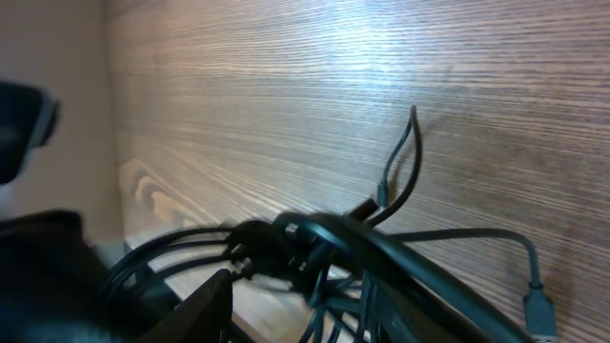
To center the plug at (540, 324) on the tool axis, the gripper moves 14.8 centimeters right and 9.4 centimeters down.
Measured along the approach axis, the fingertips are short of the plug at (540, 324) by 6.2 centimeters.
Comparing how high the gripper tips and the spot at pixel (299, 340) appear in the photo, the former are higher.
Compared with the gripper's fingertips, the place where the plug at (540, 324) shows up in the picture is lower.
